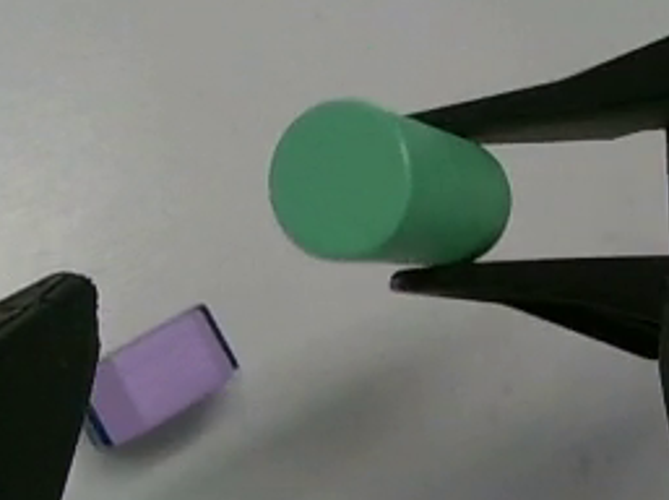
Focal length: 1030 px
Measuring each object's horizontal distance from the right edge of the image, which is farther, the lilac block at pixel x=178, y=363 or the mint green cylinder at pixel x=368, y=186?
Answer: The lilac block.
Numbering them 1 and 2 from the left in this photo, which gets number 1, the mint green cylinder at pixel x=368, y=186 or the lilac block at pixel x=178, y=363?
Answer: The lilac block.
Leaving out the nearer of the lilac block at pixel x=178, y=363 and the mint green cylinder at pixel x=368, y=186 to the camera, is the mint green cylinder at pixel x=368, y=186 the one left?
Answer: No.
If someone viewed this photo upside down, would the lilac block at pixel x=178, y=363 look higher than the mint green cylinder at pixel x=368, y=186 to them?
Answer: Yes.
